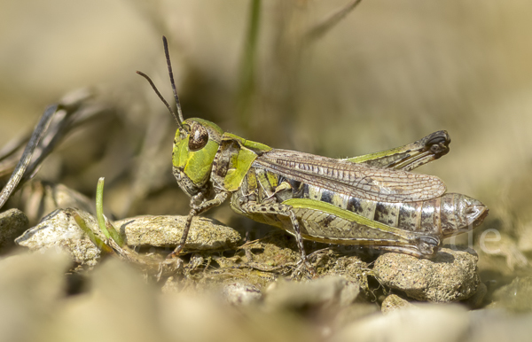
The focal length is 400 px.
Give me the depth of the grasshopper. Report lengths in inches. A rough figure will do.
1 in.
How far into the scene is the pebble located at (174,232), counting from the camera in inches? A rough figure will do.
1 in.
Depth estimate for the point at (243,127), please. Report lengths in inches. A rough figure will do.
1 in.
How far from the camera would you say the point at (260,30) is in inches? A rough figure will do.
1 in.
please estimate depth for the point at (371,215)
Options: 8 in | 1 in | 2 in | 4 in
1 in
